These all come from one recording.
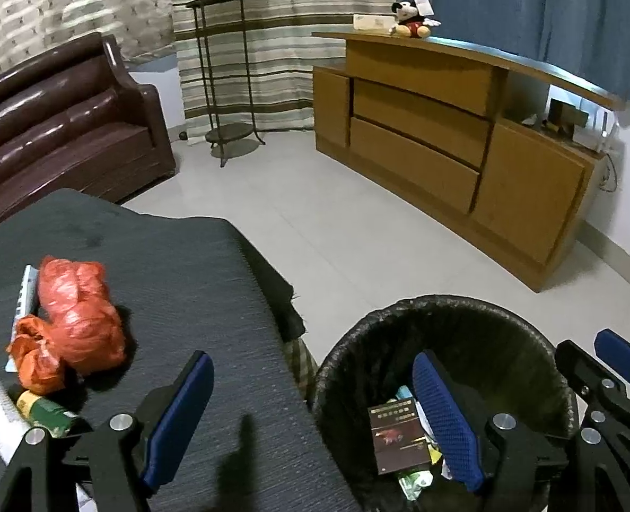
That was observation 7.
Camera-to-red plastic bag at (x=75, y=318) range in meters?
about 0.139 m
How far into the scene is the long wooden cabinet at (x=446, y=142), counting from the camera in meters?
about 1.022 m
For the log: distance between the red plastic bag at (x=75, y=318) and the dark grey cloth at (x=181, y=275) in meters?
about 0.084 m
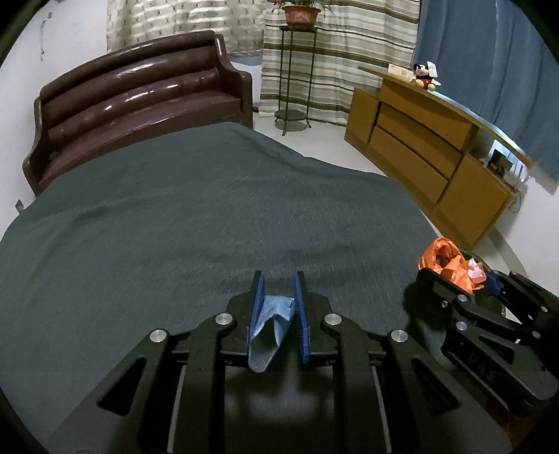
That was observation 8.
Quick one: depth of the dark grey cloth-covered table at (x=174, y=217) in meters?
about 0.215 m
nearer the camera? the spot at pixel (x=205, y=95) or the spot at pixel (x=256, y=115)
the spot at pixel (x=205, y=95)
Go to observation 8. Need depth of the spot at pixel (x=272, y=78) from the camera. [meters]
about 1.722 m
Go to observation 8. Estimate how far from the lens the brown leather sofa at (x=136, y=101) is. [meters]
about 1.244 m
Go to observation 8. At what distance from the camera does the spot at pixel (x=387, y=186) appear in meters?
about 0.277 m
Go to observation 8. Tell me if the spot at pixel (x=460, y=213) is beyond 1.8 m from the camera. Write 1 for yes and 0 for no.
0
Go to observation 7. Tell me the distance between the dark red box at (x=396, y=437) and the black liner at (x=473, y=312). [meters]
about 0.149 m
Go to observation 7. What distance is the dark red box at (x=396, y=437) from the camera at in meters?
about 0.288 m
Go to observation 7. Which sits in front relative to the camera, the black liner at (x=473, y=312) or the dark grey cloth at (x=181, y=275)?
the dark grey cloth
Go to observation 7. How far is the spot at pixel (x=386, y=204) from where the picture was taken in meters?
about 1.343 m
